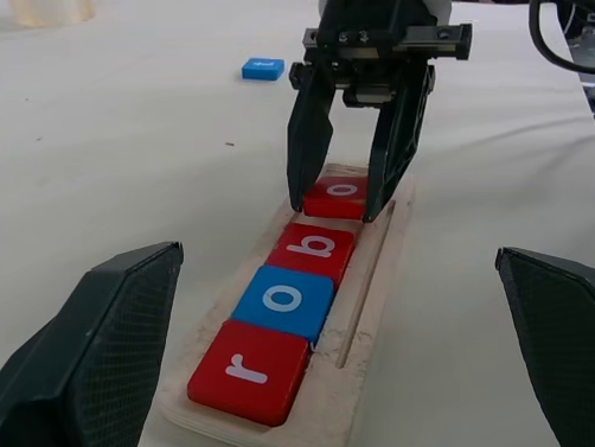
### Find the distance between the point at (x=311, y=121) and the tray at (x=370, y=337). Answer in millimetres. Digits only.
105

### Depth of the point at (x=373, y=166) from the viewer? Answer in millimetres. Digits only.
197

### Is the tray at (x=370, y=337) more in the foreground than the point at (x=311, y=121)?
Yes.

### How far is the point at (x=391, y=370) located from the point at (x=391, y=121)? Answer in millimetres. Digits only.
104

### What is the distance between the point at (x=228, y=149) and the point at (x=373, y=166), measured point to point? Answer in millimetres. Digits only.
104

### what is distance of the point at (x=237, y=297) to the camera
Answer in millimetres. Digits only.
168

